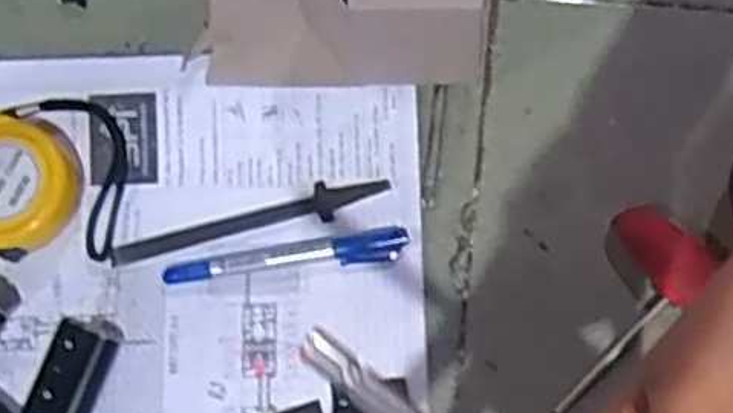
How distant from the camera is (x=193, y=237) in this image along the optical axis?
1.695 ft

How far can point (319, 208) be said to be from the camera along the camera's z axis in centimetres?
52.0

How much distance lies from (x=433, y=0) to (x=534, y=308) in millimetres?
173

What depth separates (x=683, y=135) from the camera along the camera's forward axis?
524 mm

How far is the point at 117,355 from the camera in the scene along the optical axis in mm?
499

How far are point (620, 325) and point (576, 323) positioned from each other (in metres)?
0.023

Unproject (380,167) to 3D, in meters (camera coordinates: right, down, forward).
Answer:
(0.008, -0.021, 0.522)

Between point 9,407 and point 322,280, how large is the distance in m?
0.174

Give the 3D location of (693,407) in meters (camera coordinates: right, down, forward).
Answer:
(0.096, 0.059, 0.276)

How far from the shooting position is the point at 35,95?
52.8cm

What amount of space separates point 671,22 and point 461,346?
0.220m

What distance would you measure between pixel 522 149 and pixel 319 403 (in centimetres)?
17.8

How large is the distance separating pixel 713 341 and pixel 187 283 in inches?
11.85

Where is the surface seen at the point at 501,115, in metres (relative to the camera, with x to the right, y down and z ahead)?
(0.076, -0.051, 0.532)

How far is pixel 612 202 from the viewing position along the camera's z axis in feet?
1.689

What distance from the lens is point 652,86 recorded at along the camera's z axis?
1.747 feet

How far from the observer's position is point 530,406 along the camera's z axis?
0.493m

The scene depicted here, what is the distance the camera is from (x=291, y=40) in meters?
0.529
